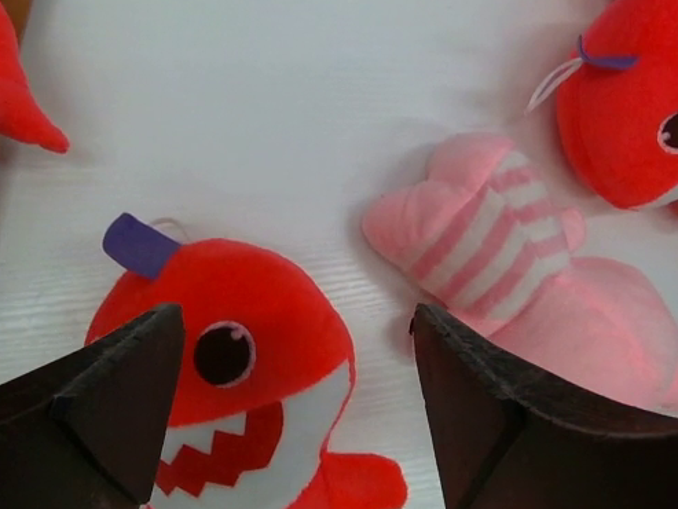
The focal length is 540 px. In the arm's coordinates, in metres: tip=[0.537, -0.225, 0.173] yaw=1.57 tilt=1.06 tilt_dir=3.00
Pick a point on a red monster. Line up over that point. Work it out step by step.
Red monster: at (252, 490)
Where the gripper would land: (268, 319)
Gap right in the picture ~ -0.004 m
Gap up in the picture ~ -0.064 m
Picture right, in the arm's axes = (cos(yaw), sin(yaw)) = (cos(1.57), sin(1.57)) = (0.001, 1.000)
Picture up, in the arm's axes = (-sin(yaw), cos(yaw)) = (-1.000, 0.001)
Move = gap right * picture right + gap up * picture up = -0.004 * (0.001, 1.000) + (-0.064) * (-1.000, 0.001) = (0.064, -0.004) m
Goal = tip + move = (0.537, -0.225) + (0.064, -0.004) = (0.601, -0.229) m
Length of the move = sqrt(0.064**2 + (-0.004)**2) = 0.064 m
Lined up already (within 0.02 m)? 0.064 >= 0.02, so no
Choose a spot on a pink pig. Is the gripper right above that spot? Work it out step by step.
Pink pig: at (477, 233)
Where the gripper would land: (268, 319)
Gap right in the picture ~ 0.104 m
Gap up in the picture ~ 0.041 m
Picture right, in the arm's axes = (cos(yaw), sin(yaw)) = (cos(1.57), sin(1.57)) = (0.001, 1.000)
Picture up, in the arm's axes = (-sin(yaw), cos(yaw)) = (-1.000, 0.001)
Move = gap right * picture right + gap up * picture up = 0.104 * (0.001, 1.000) + 0.041 * (-1.000, 0.001) = (-0.041, 0.104) m
Goal = tip + move = (0.537, -0.225) + (-0.041, 0.104) = (0.496, -0.121) m
Length of the move = sqrt((-0.041)**2 + 0.104**2) = 0.112 m
Lined up (within 0.02 m)? 0.112 >= 0.02, so no
